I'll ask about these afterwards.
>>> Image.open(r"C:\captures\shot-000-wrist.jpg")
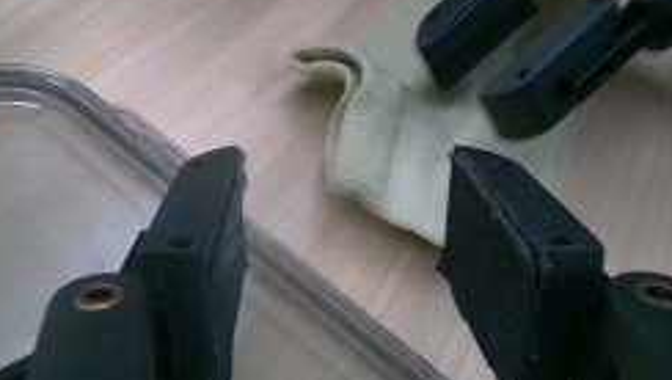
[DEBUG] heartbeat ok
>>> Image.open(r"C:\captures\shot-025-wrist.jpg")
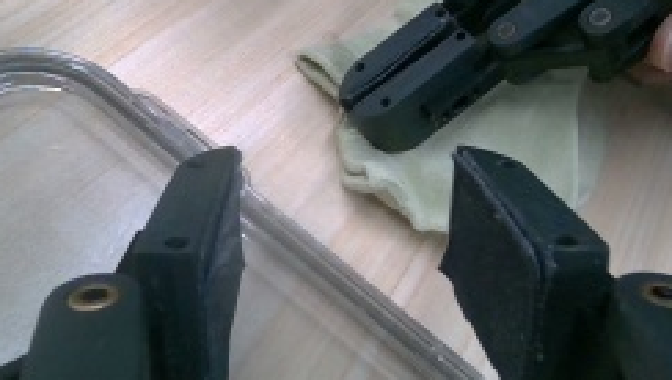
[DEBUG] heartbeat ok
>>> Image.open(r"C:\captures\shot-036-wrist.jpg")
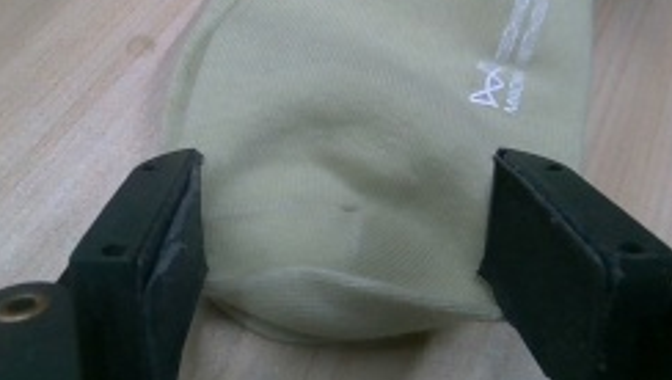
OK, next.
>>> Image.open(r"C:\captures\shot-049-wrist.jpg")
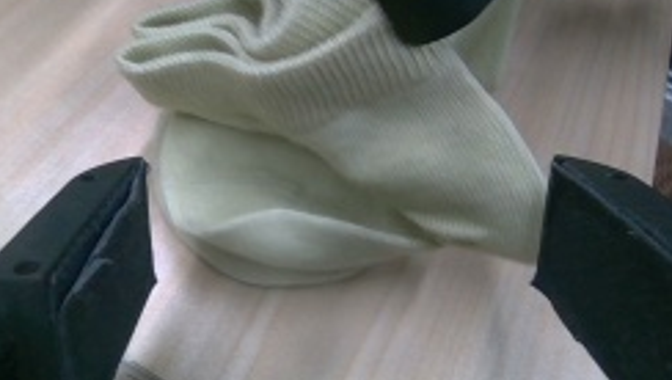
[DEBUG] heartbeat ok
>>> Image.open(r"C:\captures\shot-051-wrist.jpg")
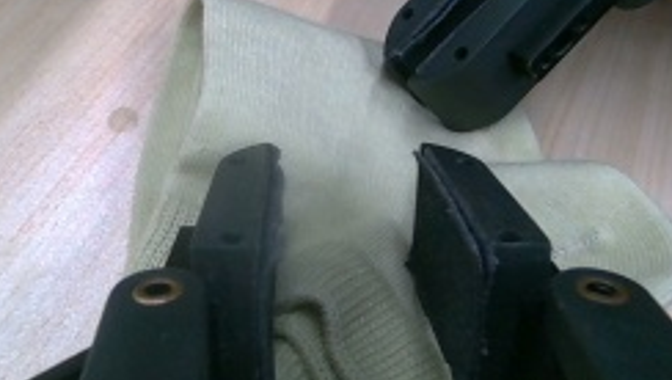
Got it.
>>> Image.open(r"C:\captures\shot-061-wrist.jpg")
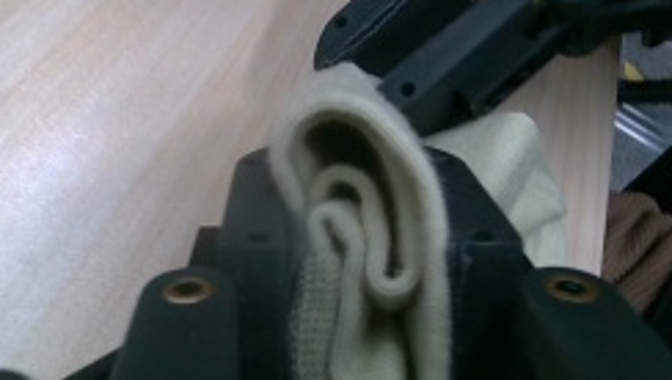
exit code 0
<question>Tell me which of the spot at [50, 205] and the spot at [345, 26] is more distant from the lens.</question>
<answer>The spot at [345, 26]</answer>
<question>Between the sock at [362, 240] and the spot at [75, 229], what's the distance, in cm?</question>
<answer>5.4 cm</answer>
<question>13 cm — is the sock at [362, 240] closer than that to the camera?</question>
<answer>Yep</answer>
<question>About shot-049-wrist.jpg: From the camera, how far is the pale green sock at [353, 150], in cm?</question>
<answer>12.0 cm</answer>
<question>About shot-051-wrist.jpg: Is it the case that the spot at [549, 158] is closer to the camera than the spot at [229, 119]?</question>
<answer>Nope</answer>
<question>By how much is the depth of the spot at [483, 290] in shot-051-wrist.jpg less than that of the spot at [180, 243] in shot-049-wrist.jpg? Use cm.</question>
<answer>6.8 cm</answer>
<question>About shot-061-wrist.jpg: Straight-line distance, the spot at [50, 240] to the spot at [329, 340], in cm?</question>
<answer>5.3 cm</answer>
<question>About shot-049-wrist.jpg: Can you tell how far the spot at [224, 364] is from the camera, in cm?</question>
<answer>13.0 cm</answer>
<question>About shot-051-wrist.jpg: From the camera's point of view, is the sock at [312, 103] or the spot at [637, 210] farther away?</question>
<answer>The spot at [637, 210]</answer>
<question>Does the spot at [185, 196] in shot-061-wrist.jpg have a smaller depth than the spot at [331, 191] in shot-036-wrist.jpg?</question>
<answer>Nope</answer>
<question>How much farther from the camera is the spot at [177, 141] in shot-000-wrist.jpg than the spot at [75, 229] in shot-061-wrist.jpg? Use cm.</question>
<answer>6.7 cm</answer>
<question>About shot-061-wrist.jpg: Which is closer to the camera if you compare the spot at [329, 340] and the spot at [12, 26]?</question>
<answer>The spot at [329, 340]</answer>
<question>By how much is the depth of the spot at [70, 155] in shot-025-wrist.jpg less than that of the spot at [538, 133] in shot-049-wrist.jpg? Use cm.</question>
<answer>4.0 cm</answer>
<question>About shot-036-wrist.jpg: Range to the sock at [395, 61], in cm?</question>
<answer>10.2 cm</answer>
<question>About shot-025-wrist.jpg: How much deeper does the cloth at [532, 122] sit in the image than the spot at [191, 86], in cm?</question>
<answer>2.9 cm</answer>
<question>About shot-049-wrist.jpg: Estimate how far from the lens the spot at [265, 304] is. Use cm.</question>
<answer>13.9 cm</answer>
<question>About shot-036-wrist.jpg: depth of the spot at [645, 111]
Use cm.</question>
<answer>15.3 cm</answer>
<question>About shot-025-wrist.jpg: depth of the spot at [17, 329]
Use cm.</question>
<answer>12.6 cm</answer>
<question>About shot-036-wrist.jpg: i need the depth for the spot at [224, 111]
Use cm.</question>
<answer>9.8 cm</answer>
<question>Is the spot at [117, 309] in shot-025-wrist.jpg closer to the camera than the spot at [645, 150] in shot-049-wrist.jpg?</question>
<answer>Yep</answer>
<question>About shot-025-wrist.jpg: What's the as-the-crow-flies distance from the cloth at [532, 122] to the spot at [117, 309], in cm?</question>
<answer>16.9 cm</answer>
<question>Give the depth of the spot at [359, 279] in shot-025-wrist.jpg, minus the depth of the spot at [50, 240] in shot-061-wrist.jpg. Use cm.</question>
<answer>6.0 cm</answer>
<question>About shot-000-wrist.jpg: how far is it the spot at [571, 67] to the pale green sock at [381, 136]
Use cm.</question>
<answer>5.3 cm</answer>
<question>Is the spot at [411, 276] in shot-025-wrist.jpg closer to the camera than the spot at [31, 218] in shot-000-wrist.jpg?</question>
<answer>Nope</answer>
